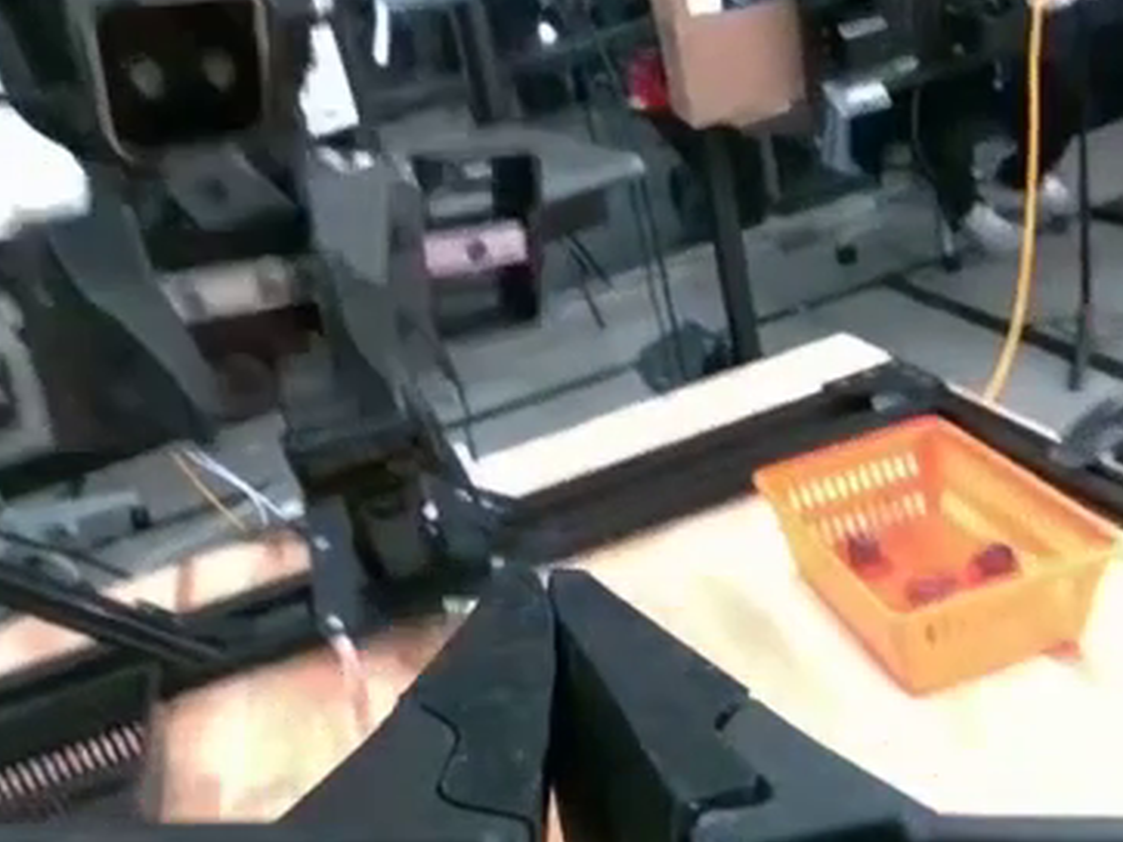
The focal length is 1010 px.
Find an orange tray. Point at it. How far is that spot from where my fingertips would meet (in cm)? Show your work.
Where the fingertips would meet: at (558, 609), depth ≈ 10.9 cm
Orange tray: at (914, 490), depth ≈ 57.2 cm
Forward = object depth - fingertip depth = 57.2 - 10.9 = 46.3 cm
Right of the fingertips ≈ 24.9 cm
Down from the fingertips ≈ 1.1 cm
Total distance = sqrt(forward^2 + right^2 + down^2) = sqrt(46.3^2 + 24.9^2 + 1.1^2) = 52.6 cm
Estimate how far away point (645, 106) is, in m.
2.70
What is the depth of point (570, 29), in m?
3.49
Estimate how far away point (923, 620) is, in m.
0.44
